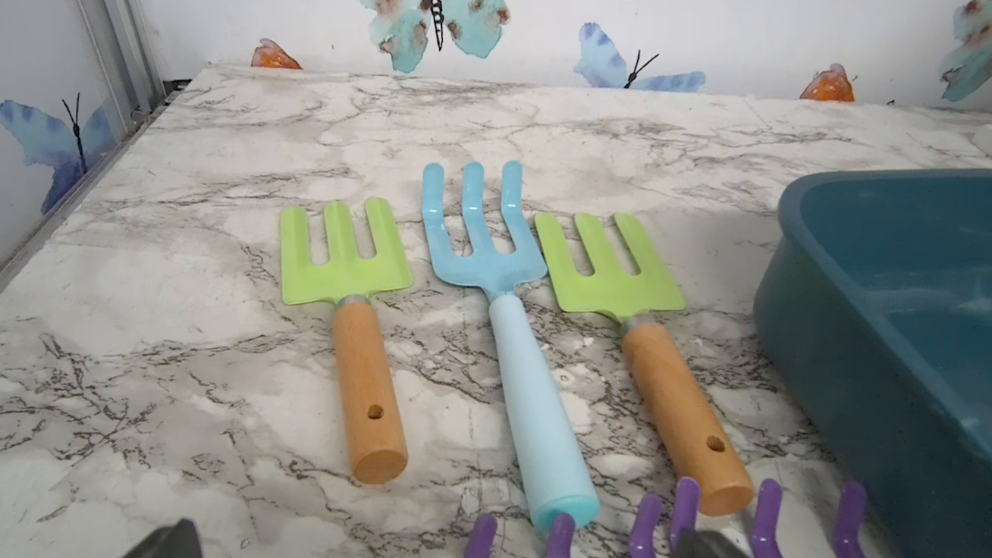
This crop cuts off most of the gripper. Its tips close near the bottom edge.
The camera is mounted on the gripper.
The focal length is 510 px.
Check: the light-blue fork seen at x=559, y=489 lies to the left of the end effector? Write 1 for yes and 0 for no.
0
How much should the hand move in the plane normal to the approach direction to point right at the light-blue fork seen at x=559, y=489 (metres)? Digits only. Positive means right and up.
[0.044, -0.060]
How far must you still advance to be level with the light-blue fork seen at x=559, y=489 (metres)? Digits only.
0.063
